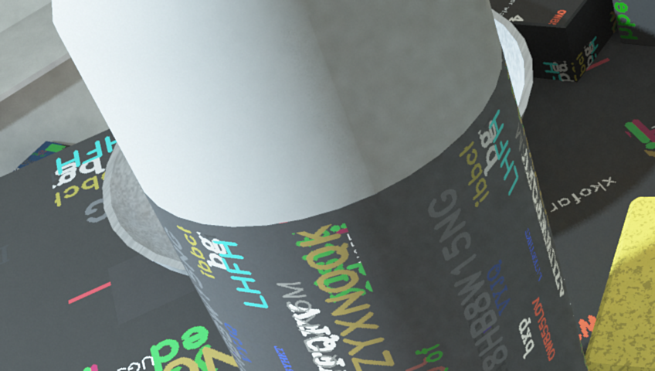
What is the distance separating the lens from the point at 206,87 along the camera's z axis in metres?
0.176

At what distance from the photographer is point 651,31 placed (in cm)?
45.2

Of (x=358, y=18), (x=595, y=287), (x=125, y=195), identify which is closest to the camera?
(x=358, y=18)

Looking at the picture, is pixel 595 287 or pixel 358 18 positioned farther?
pixel 595 287

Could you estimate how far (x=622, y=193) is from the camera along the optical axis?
0.396 meters

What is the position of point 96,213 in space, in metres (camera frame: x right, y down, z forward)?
(-0.102, 0.012, 0.494)

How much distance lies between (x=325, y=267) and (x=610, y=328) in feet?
0.475

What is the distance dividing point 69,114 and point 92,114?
0.128 ft

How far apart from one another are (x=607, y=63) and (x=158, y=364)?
21.7 cm

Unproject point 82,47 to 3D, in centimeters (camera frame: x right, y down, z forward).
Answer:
(-4.1, -2.3, 18.5)

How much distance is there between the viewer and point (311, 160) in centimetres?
18.4

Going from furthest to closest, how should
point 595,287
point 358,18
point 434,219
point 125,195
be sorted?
point 125,195, point 595,287, point 434,219, point 358,18

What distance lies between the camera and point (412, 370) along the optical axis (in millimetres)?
215

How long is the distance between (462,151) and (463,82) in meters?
0.012

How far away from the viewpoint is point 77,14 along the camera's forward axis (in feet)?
0.601

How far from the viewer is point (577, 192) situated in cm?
40.4

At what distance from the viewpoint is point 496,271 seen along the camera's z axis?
0.213 m

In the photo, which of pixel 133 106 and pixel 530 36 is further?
pixel 530 36

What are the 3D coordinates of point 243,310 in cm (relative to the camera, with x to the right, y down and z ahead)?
(-1.6, 2.4, 21.3)

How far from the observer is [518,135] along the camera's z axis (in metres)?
0.215

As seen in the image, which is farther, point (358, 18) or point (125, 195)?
point (125, 195)

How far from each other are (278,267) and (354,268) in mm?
14

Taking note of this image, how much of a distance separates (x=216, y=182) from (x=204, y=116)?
14 mm
